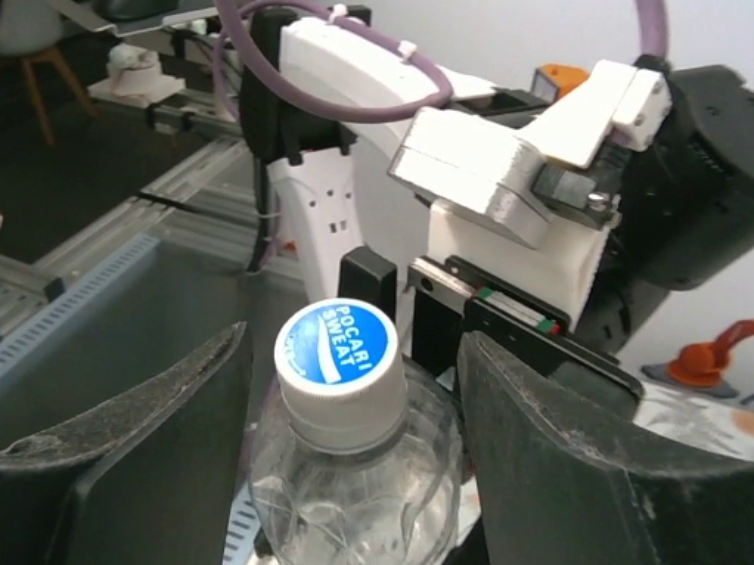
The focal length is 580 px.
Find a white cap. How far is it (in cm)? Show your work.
Position in the image: (337, 357)
Edge pixels: (327, 300), (355, 452)
Size in the image = √((355 - 327)² + (452 - 300)²) = 155 px
Physical size ≈ 3.6 cm
Depth = focal length · physical size / size in the image = 580 · 3.6 / 155 = 13.5 cm
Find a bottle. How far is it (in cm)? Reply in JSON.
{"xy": [356, 440], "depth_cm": 13.3}
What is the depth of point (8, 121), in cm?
306.9
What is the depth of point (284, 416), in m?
0.146
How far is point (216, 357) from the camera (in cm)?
11.9
